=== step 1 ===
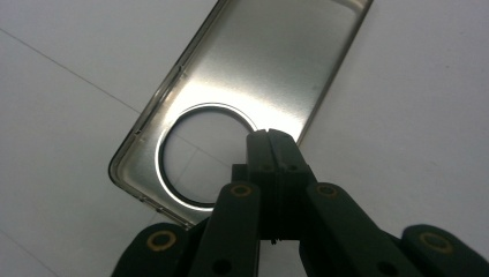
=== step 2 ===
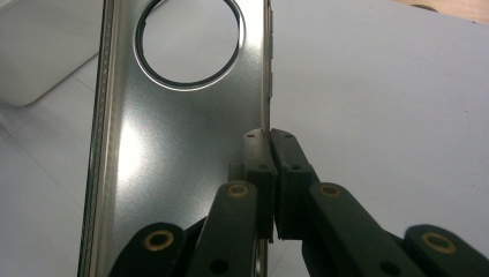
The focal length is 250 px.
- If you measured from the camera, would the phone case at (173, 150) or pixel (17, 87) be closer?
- the phone case at (173, 150)
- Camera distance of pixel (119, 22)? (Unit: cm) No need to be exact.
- 11 cm
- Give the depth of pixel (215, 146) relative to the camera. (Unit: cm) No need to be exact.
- 10 cm
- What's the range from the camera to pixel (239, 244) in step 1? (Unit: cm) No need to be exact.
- 5 cm
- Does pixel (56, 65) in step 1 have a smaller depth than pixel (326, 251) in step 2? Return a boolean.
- false
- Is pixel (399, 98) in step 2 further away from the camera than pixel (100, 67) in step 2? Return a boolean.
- true
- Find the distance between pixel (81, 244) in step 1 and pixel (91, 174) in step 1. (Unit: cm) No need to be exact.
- 4 cm
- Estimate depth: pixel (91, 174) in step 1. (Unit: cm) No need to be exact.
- 14 cm
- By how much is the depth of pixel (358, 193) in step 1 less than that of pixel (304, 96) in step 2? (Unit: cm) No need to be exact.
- 13 cm
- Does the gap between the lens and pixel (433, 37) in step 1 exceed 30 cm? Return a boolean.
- false
